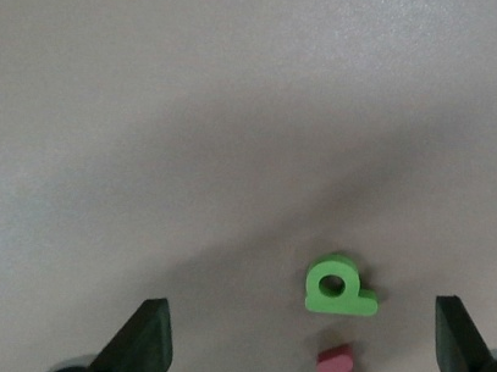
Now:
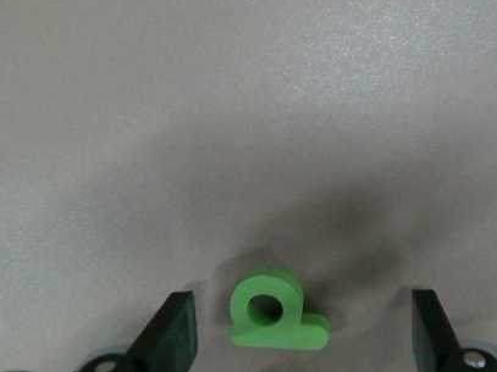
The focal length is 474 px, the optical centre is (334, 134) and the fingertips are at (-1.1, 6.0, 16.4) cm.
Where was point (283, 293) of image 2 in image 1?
[346, 273]
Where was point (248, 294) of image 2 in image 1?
[320, 274]
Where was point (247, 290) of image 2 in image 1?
[320, 271]
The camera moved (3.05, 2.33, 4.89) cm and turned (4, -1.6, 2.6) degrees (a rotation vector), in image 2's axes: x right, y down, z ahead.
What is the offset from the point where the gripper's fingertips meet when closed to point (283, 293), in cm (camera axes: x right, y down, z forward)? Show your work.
In image 1: (346, 273)
Lens distortion: small
With the camera's turn undone = (346, 273) rotated by (-4, 1.6, -2.6) degrees = (367, 309)
Parallax in x = 367 - 283 = 84 px
Pixels from centre = 367 - 334 = 33 px
Depth = (focal length · move right - pixels from centre · move ahead) / parallax = (474 · 3.05 - 33 · 4.89) / 84 = (1445.7 - 161.37) / 84 = 1284.33 / 84 = 15.3 cm
Right of the camera = (x - centre x) · depth / focal length = (283 - 334) · 15.3 / 474 = -1.6 cm
Down from the camera = (y - centre y) · depth / focal length = (293 - 134) · 15.3 / 474 = 5.1 cm
From the fingertips = (right, down, depth) - fingertips = (-1.6, 5.1, 15.3) - (-1.1, 6.0, 16.4) = (-0.5, -0.9, -1.1) cm
Between the fingers? yes
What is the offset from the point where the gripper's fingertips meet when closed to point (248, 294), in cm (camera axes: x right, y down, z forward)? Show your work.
In image 1: (320, 274)
Lens distortion: small
With the camera's turn undone = (320, 274) rotated by (-4, 1.6, -2.6) degrees = (340, 311)
Parallax in x = 340 - 248 = 92 px
Pixels from centre = 340 - 334 = 6 px
Depth = (focal length · move right - pixels from centre · move ahead) / parallax = (474 · 3.05 - 6 · 4.89) / 92 = (1445.7 - 29.34) / 92 = 1416.36 / 92 = 15.4 cm
Right of the camera = (x - centre x) · depth / focal length = (248 - 334) · 15.4 / 474 = -2.8 cm
Down from the camera = (y - centre y) · depth / focal length = (294 - 134) · 15.4 / 474 = 5.2 cm
From the fingertips = (right, down, depth) - fingertips = (-2.8, 5.2, 15.4) - (-1.1, 6.0, 16.4) = (-1.7, -0.8, -1.0) cm
Between the fingers? yes
